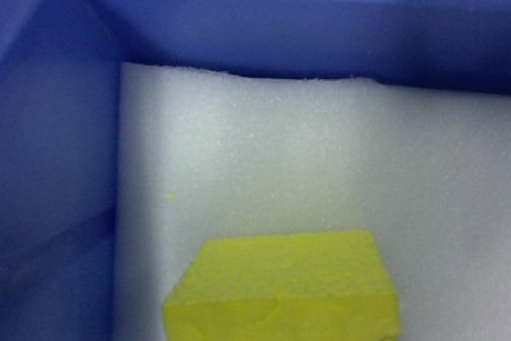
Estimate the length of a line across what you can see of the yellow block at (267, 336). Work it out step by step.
Actual size ~ 5.9 cm
Edges: (166, 336), (399, 336)
Size in the image = 399 - 166 = 233 px
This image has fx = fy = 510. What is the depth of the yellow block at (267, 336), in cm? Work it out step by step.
Distance = focal length * actual size / size in the image = 510 * 5.9 / 233 = 12.9 cm
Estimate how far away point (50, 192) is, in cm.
14.8
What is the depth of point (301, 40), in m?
0.167
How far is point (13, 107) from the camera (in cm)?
12.8
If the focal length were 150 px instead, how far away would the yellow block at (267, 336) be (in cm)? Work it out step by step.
Distance = focal length * actual size / size in the image = 150 * 5.9 / 233 = 3.8 cm
